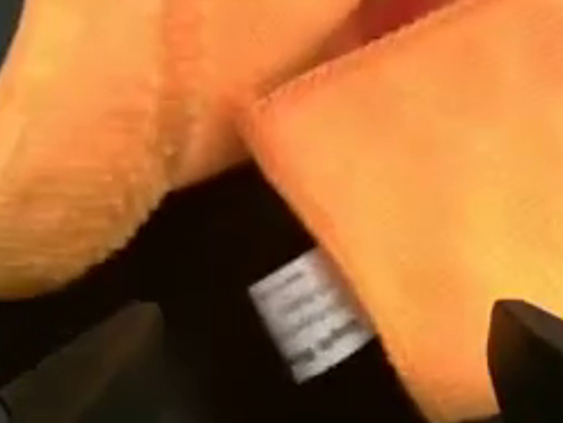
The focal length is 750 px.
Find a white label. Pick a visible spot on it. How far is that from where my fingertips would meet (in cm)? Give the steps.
Where the fingertips would meet: at (324, 331), depth: about 10.9 cm
White label: at (300, 316), depth: about 13.2 cm
Ahead = object depth - fingertip depth = 13.2 - 10.9 = 2.3 cm
Right of the fingertips: about -0.2 cm
Down from the fingertips: about 0.1 cm
Total distance = sqrt(ahead^2 + right^2 + down^2) = sqrt(2.3^2 + (-0.2)^2 + 0.1^2) = 2.3 cm
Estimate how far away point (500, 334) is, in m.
0.103
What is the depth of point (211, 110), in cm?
13.6
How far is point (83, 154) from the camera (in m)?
0.130
